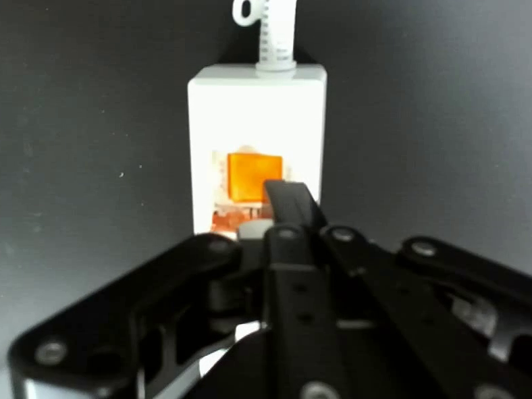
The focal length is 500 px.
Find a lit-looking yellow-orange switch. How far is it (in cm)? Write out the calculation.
Pixel: (251, 168)
Edge pixels: (227, 177), (281, 177)
Size in pixels = 281 - 227 = 54 px
Actual size ~ 2.0 cm
Distance = focal length * actual size / size in pixels = 500 * 2.0 / 54 = 18.5 cm
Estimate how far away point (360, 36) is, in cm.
19.8
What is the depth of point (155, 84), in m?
0.227
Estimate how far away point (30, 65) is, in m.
0.241
